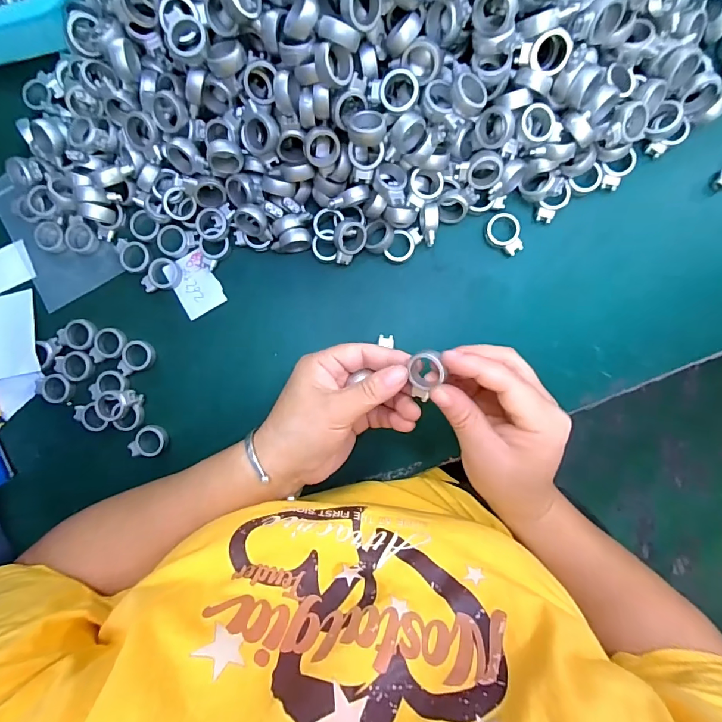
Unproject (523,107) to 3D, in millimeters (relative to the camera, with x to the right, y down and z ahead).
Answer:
(113, -177, 296)

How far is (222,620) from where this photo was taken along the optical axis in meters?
0.191

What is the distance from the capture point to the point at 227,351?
14.03 inches

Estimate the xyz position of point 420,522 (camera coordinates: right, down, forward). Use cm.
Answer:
(3.6, 10.2, 26.2)

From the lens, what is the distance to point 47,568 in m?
0.257

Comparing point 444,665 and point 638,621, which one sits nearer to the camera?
point 444,665

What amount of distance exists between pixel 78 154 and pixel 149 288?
0.111m

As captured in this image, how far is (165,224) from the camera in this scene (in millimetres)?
344

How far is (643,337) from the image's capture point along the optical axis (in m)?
0.347

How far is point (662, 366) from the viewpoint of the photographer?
345mm

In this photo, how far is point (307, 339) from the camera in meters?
0.354

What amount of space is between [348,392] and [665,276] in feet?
0.928

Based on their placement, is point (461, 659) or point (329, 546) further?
point (329, 546)

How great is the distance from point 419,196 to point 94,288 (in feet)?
0.954

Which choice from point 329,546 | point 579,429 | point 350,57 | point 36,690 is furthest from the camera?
point 579,429

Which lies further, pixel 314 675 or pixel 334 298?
pixel 334 298

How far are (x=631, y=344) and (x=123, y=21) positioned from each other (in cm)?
44.6

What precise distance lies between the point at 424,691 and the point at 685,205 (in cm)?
39.0

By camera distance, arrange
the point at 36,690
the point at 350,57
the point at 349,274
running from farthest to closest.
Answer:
the point at 349,274, the point at 350,57, the point at 36,690

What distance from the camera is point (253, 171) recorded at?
1.054 ft

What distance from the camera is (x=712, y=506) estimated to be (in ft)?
3.317

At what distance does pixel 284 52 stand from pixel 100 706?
13.98 inches

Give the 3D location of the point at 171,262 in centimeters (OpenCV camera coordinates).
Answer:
(-16.5, -8.5, 34.9)
